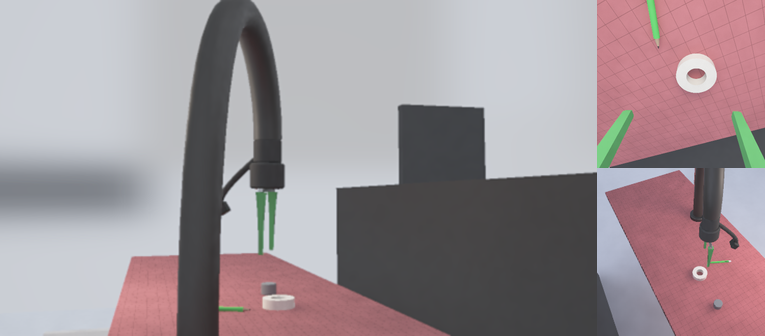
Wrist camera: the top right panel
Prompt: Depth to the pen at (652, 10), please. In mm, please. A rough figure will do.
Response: 158 mm

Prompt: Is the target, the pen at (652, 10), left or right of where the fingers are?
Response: Left

